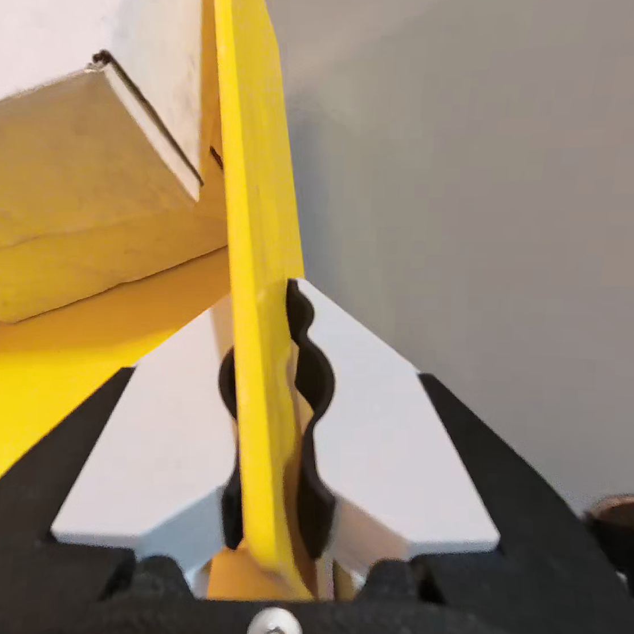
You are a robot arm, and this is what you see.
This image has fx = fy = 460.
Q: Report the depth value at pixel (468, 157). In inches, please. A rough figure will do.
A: 8 inches
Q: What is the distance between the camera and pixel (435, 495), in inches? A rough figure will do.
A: 3 inches
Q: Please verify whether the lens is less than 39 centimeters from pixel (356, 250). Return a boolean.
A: True
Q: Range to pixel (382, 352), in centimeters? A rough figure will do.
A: 10 centimeters
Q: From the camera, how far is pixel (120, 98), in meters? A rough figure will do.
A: 0.13 meters
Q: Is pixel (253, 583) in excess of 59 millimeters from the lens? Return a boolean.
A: True
